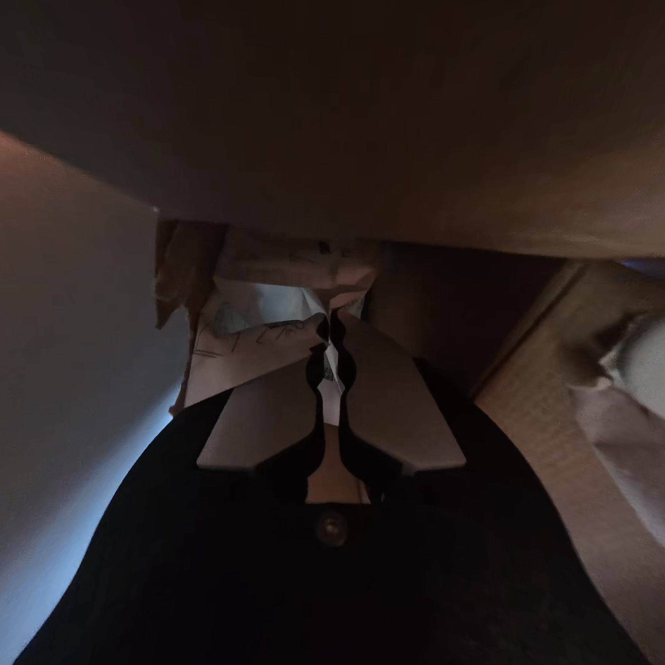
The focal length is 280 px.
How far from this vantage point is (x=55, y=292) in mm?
130

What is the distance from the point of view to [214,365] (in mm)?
93

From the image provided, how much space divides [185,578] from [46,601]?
0.167m

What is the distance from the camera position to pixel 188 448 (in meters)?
0.067

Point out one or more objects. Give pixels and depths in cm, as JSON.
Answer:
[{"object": "white printed paper bag", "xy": [251, 345], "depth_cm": 10.0}]

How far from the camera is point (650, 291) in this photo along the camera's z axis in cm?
4.7

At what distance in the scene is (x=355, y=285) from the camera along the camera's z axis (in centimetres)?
12.0

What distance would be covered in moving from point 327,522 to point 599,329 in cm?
6.2

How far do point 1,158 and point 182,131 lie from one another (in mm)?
132

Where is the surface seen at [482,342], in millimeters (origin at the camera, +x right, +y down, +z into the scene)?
(39, 3, 73)

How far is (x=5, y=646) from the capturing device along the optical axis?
118mm

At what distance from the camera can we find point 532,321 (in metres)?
0.060

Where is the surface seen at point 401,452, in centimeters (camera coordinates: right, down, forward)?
(1.6, 2.8, 6.6)

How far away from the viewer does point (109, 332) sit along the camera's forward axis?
0.154 m

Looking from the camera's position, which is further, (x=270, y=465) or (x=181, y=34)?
(x=270, y=465)

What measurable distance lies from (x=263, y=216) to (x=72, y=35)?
39 mm

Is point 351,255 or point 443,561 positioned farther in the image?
point 351,255

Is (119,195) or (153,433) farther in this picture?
(153,433)
